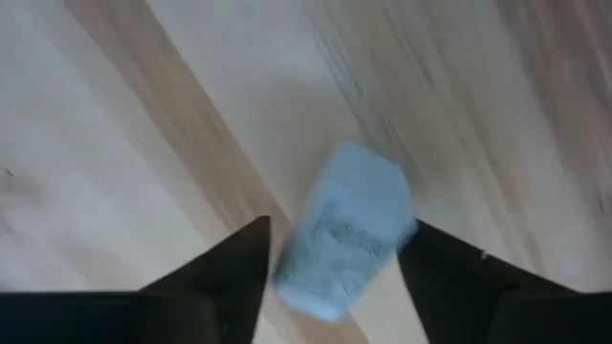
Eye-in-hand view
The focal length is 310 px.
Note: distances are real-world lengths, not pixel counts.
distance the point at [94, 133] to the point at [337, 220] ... 112 mm
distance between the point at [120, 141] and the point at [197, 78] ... 47 mm
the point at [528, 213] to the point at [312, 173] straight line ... 81 mm
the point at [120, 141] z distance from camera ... 130 mm
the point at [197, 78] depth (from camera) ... 112 mm
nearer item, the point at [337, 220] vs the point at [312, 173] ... the point at [337, 220]
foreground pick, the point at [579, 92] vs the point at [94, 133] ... the point at [579, 92]
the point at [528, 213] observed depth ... 113 mm
